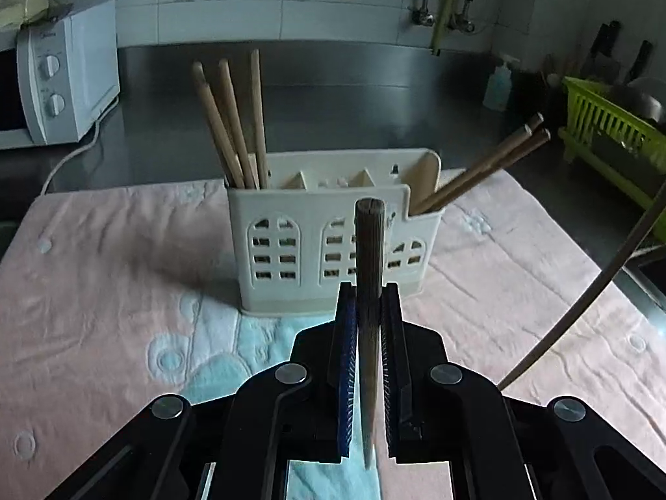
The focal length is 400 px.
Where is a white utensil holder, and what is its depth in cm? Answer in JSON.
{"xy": [293, 229], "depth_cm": 32.3}
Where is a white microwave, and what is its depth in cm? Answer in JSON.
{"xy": [36, 85], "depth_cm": 52.3}
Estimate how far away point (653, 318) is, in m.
0.44
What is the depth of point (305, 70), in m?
1.05
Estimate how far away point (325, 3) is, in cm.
98.2
